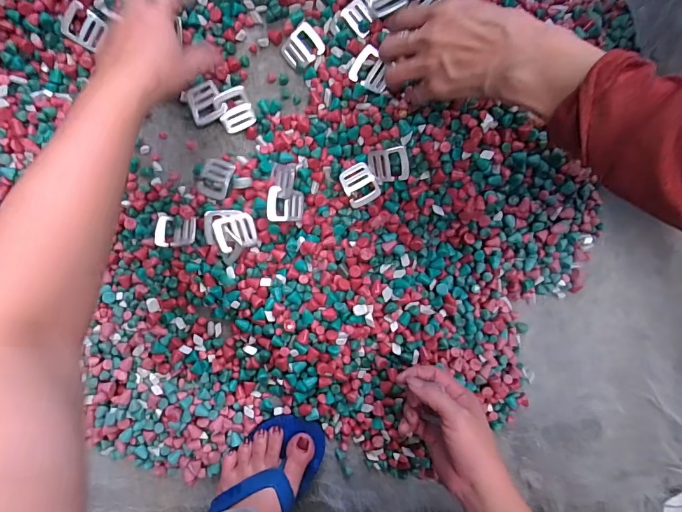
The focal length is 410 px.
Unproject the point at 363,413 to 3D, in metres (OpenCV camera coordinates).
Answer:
(0.026, 0.189, 0.499)

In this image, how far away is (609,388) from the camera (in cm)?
55.3

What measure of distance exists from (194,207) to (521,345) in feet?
1.411

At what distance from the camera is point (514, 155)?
0.465 m

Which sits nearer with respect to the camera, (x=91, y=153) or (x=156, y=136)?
(x=91, y=153)

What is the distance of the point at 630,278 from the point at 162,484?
63.5cm

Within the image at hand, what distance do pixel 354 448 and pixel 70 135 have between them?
17.75 inches

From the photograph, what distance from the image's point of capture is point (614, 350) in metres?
0.548

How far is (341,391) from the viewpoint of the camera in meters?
0.492

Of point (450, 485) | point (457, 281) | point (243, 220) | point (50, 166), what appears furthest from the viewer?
point (457, 281)

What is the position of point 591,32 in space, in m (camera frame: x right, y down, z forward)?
(0.275, -0.247, 0.477)

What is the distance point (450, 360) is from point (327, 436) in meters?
0.176

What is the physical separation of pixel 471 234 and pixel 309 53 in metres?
0.282

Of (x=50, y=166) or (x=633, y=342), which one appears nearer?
(x=50, y=166)

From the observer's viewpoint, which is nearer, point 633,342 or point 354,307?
point 354,307

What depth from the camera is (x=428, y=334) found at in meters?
0.475

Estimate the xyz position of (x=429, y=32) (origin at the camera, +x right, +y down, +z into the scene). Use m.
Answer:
(0.071, -0.180, 0.339)

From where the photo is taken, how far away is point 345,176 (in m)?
0.469

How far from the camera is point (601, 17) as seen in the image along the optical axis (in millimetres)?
487

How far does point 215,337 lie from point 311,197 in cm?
20.2

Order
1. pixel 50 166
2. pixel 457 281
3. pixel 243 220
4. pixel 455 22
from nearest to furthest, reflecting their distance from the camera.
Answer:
pixel 50 166
pixel 455 22
pixel 243 220
pixel 457 281

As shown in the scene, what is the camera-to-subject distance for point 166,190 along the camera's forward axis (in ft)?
1.541

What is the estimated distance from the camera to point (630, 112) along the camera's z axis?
256mm
